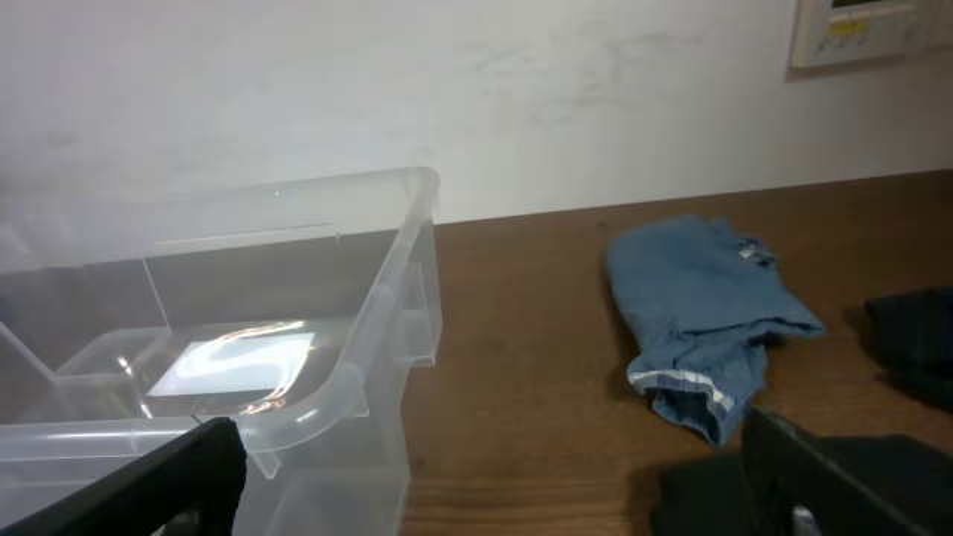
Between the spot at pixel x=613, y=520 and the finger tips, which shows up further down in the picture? the spot at pixel x=613, y=520
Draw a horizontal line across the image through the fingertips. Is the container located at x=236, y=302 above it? yes
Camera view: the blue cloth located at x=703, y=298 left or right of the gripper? right
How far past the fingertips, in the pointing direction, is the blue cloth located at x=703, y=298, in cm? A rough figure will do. 25 centimetres
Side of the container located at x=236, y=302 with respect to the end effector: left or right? left
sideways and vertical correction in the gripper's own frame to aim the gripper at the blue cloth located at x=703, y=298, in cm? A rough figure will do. right 18 centimetres, down 10 centimetres
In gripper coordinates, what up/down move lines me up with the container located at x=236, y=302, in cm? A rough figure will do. down 15 centimetres
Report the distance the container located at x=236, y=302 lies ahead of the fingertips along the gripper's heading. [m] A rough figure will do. 0.32 metres
